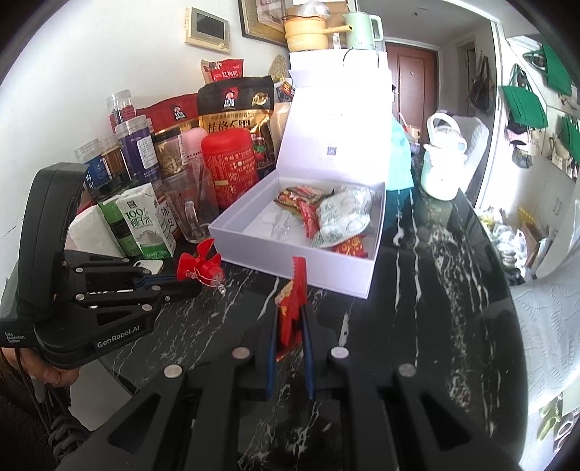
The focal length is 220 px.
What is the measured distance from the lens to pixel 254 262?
0.972 ft

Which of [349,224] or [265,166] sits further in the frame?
[265,166]

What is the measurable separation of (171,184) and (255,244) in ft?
0.697

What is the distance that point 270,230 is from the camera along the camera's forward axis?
14.30 inches

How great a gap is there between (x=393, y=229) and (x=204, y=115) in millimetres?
509

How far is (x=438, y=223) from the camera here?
0.351 meters

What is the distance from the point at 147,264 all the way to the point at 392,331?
0.374 meters

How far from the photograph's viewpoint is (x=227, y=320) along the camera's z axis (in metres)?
0.246

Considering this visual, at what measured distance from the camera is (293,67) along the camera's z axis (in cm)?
87.2

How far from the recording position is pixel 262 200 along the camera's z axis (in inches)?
16.12

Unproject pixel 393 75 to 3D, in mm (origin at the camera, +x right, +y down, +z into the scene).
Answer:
(1781, -2928, 2540)

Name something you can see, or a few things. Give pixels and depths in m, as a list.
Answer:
- box (338, 275): 0.248 m
- white patterned pouch (343, 214): 0.271 m

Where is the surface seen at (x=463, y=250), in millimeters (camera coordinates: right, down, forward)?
(295, -1, 290)

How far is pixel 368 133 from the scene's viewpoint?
0.366 meters

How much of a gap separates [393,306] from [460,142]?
0.366 metres

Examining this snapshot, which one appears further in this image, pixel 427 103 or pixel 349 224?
pixel 427 103

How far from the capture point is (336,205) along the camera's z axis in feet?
0.958

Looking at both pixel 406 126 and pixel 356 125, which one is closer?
pixel 356 125
